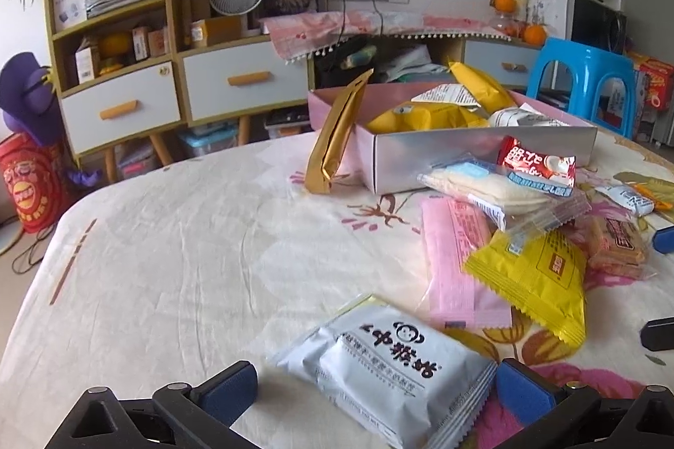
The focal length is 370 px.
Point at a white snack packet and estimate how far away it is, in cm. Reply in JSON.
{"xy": [388, 372], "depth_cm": 13.7}
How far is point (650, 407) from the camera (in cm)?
7.4
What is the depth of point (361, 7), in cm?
109.9
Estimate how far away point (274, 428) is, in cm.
13.4
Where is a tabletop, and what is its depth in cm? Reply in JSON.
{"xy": [170, 249], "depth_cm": 22.4}
